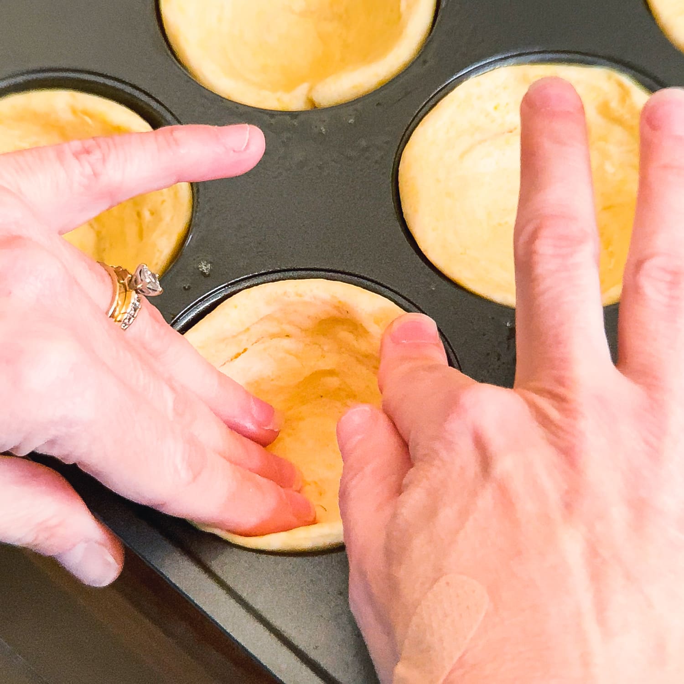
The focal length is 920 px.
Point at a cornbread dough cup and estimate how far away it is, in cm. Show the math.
Location: (302, 379)
Edges: (296, 280), (313, 549)
Apparent span = sqrt((313 - 296)^2 + (549 - 280)^2) = 270 px
Physical span: about 7.1 cm
Depth = focal length * physical span / apparent span = 920 * 7.1 / 270 = 24.2 cm
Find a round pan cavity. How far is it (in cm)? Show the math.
Location: (499, 145)
Edges: (404, 233), (652, 79)
Apparent span = sqrt((652 - 404)^2 + (233 - 79)^2) = 292 px
Physical span: about 7.8 cm
Depth = focal length * physical span / apparent span = 920 * 7.8 / 292 = 24.6 cm
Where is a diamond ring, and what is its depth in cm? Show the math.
Location: (130, 292)
Edges: (117, 324), (142, 263)
Apparent span = sqrt((142 - 117)^2 + (324 - 263)^2) = 66 px
Physical span: about 1.4 cm
Depth = focal length * physical span / apparent span = 920 * 1.4 / 66 = 19.5 cm
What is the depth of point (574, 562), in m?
0.14
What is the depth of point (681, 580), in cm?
14.0
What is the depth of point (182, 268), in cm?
23.1
